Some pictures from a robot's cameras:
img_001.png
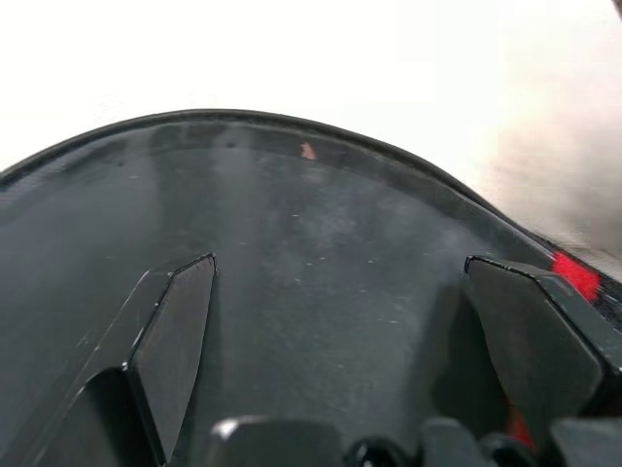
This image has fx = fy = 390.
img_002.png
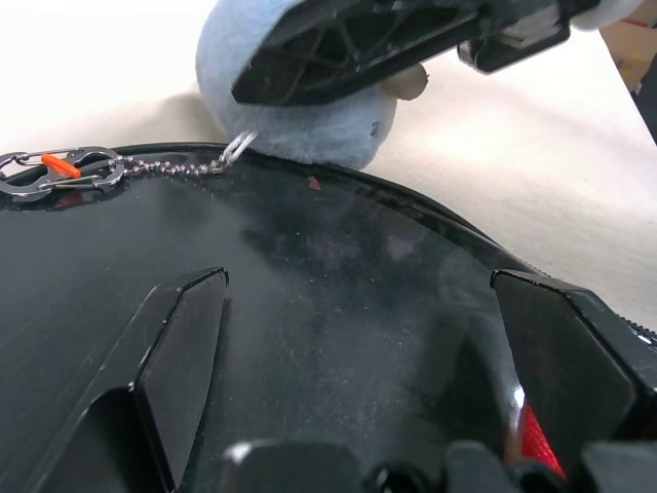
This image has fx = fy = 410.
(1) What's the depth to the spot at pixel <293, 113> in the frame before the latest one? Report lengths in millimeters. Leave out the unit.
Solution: 171
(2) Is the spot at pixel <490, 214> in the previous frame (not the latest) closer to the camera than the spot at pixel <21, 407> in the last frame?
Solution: no
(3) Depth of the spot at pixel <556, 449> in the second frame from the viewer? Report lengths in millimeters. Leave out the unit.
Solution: 75
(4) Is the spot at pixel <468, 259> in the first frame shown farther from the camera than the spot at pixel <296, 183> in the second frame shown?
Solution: no
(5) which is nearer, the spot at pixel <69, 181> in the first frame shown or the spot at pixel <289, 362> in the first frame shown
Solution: spot at pixel <289, 362> in the first frame shown
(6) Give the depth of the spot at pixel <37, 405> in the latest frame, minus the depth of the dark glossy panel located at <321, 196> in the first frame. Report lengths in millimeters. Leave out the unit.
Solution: -44
